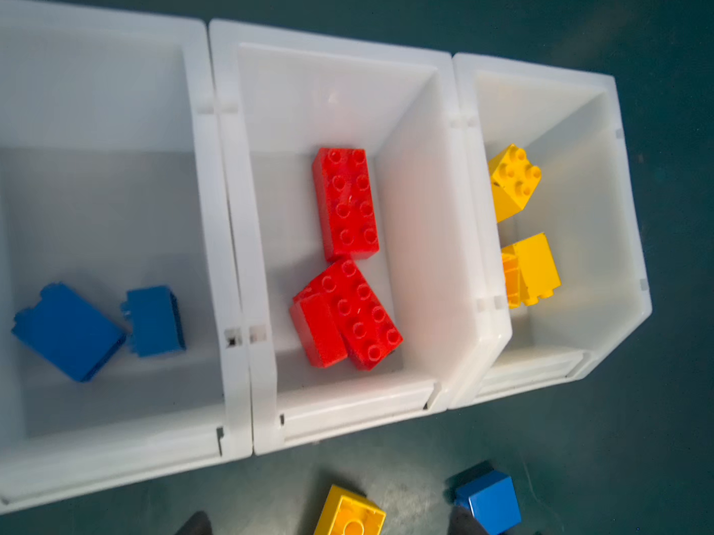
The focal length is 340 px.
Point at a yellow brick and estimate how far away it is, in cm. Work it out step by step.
Position in the image: (532, 251)
Opposite edges: (522, 240), (545, 298)
Size in the image = √((545 - 522)² + (298 - 240)²) = 62 px
Actual size ≈ 4.4 cm
Depth = focal length · actual size / size in the image = 340 · 4.4 / 62 = 24.1 cm
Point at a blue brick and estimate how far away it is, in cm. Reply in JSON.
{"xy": [63, 327], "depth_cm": 17.1}
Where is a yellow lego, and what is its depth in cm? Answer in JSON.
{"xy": [350, 523], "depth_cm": 20.5}
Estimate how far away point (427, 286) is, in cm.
19.9
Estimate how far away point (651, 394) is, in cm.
31.1
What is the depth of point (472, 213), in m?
0.173
